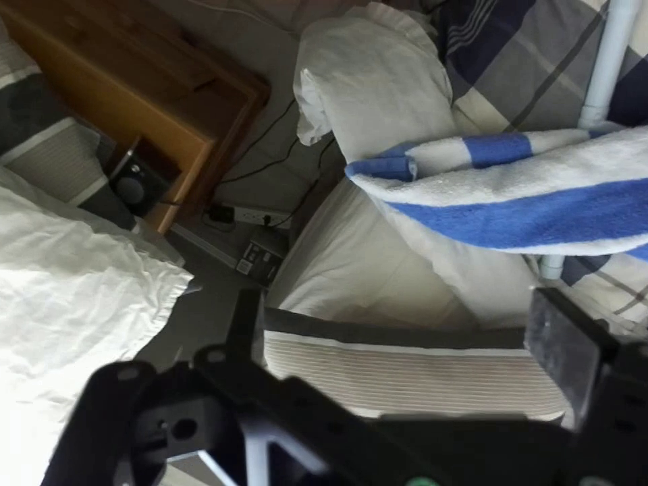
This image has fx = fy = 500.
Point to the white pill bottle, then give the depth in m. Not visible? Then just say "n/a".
n/a
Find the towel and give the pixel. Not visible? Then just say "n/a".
column 578, row 202
